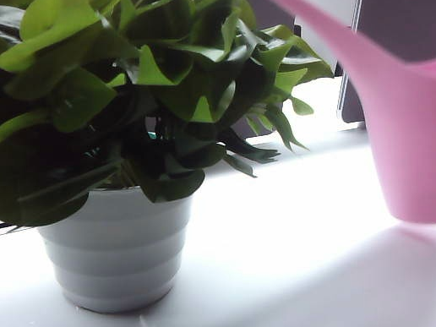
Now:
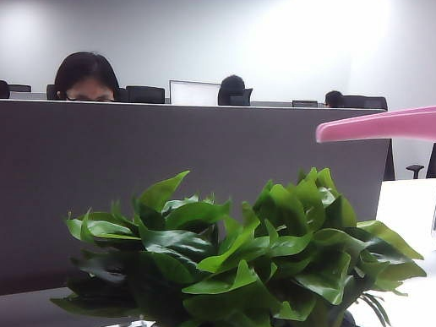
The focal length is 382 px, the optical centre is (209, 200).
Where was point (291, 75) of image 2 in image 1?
out of view
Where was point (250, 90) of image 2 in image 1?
out of view
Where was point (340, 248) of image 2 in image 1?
[227, 6]
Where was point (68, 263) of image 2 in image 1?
out of view
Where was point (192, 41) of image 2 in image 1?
out of view
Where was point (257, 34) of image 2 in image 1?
out of view
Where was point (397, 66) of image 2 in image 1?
out of view
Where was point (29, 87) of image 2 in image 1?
out of view
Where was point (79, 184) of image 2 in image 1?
out of view
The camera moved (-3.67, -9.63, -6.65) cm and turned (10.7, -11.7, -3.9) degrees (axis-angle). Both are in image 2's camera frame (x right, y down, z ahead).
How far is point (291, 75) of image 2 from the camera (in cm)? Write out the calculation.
Same point in image 1: out of view, so can't triangulate
Depth ≈ 483.5 cm
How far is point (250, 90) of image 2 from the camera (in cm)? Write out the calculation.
Same point in image 1: out of view, so can't triangulate
Depth ≈ 325.2 cm
